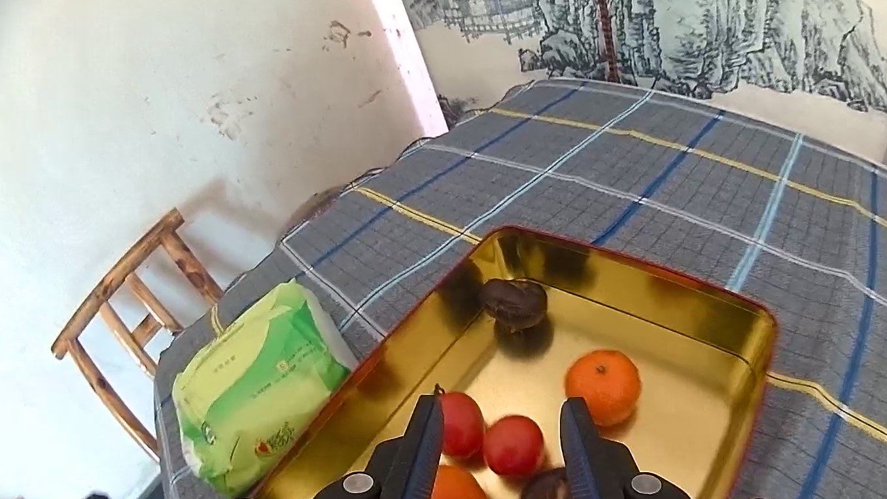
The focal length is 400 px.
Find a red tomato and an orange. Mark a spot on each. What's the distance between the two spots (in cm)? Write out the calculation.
Red tomato: at (513, 445), depth ≈ 17.6 cm
Orange: at (604, 377), depth ≈ 18.6 cm
Difference in the image plane ≈ 5.3 cm
Depth difference = 18.6 - 17.6 = 1.0 cm
Total distance = sqrt(difference in the image plane^2 + depth difference^2) = sqrt(5.3^2 + 1.0^2) = 5.4 cm
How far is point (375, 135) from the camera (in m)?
0.937
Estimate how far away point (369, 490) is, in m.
0.075
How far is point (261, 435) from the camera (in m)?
0.194
